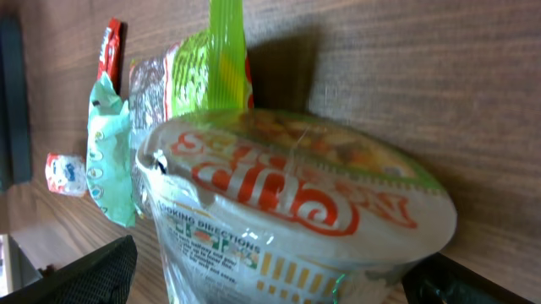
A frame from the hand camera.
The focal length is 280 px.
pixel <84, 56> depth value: 33 cm
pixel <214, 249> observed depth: 7 cm
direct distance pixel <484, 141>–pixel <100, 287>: 14 cm
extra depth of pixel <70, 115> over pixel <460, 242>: 27 cm
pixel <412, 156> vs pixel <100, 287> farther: pixel <412, 156>
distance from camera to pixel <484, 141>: 10 cm
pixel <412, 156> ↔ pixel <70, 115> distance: 42 cm
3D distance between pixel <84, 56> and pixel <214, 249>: 36 cm
